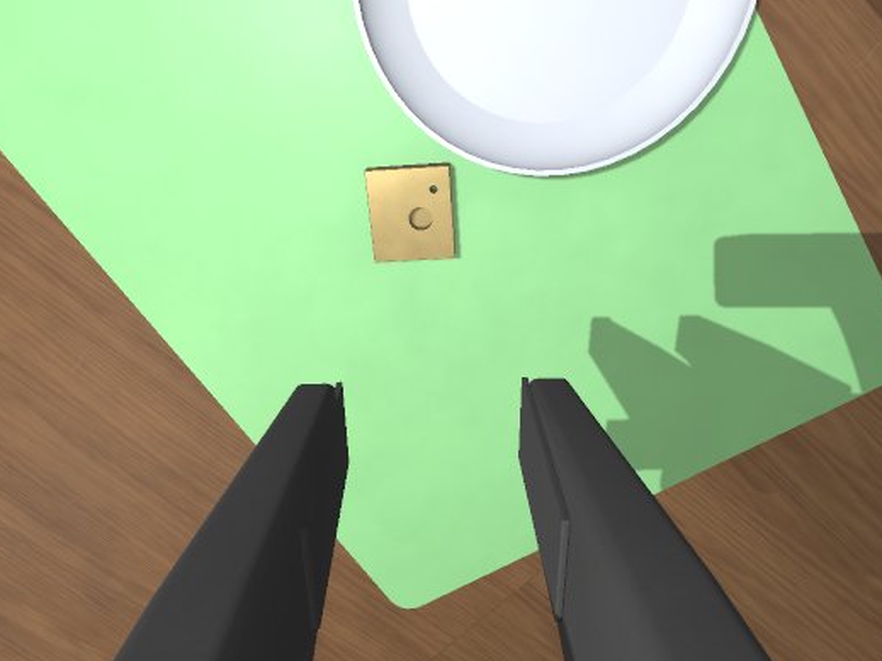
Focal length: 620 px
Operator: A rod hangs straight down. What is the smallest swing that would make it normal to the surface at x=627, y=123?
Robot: 36 degrees.
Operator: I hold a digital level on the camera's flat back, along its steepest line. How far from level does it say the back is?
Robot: 24 degrees.
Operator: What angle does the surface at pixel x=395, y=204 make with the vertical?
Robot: 90 degrees.
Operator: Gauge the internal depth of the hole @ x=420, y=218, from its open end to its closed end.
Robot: 1.0 centimeters.
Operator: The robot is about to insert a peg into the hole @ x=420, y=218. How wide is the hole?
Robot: 1.6 centimeters.
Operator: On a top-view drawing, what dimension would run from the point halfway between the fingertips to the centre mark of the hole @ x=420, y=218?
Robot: 4.0 centimeters.
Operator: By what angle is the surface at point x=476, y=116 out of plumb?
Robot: 63 degrees.
